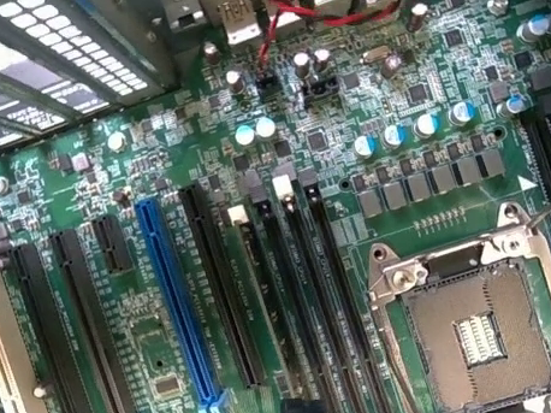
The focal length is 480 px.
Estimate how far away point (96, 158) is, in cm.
21.2
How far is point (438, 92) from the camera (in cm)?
19.7
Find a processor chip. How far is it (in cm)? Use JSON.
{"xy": [473, 319], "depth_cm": 19.9}
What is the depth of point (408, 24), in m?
0.20
